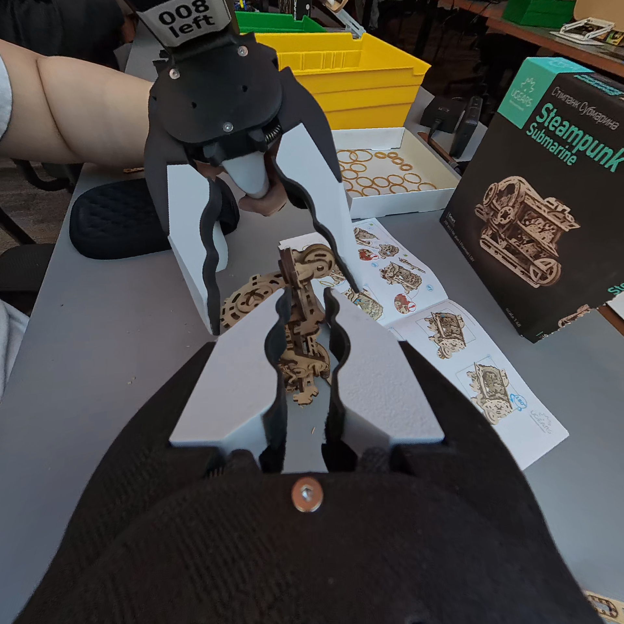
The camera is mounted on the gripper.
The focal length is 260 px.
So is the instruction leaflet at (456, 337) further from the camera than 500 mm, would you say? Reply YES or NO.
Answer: NO
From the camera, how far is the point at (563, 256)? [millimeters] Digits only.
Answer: 222
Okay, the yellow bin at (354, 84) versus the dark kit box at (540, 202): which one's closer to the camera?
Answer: dark kit box
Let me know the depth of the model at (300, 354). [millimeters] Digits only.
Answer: 176
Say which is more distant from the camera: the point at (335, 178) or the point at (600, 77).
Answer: point at (600, 77)
